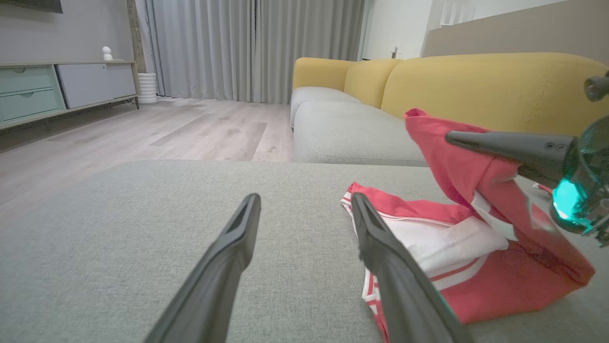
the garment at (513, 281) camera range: 21.2 centimeters
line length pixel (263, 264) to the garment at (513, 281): 24.1 centimeters
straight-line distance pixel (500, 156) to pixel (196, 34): 400.7 centimeters
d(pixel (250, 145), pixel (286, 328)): 163.1 centimeters
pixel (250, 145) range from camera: 171.8 centimeters
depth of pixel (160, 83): 342.0 centimeters
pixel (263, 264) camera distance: 22.8 centimeters
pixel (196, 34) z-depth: 318.7 centimeters
